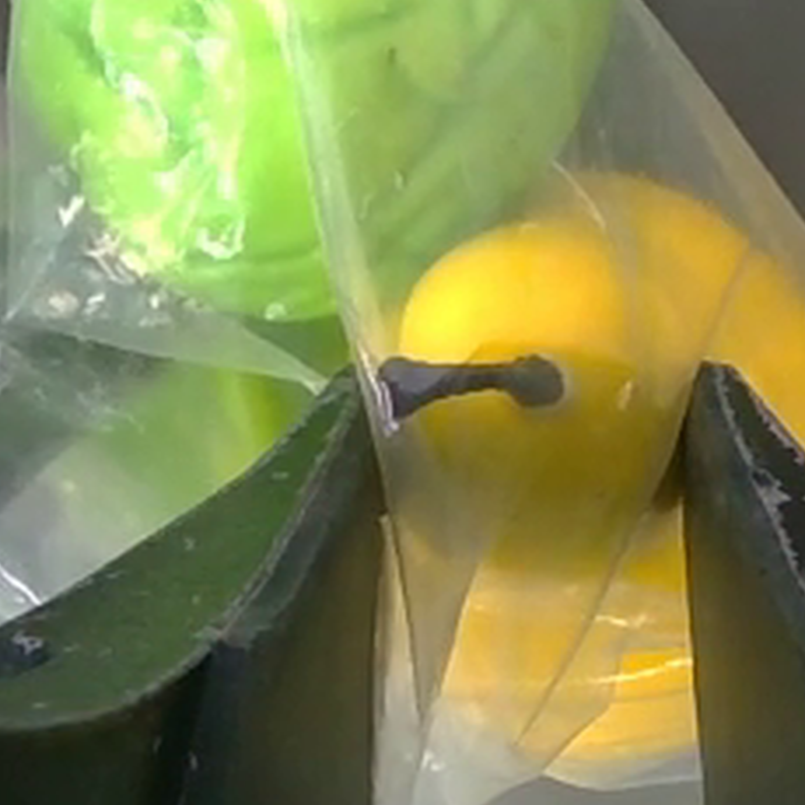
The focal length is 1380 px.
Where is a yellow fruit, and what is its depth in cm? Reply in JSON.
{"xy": [624, 285], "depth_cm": 14.0}
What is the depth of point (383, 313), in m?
0.14
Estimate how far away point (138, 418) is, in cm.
16.5
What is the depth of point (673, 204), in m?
0.15
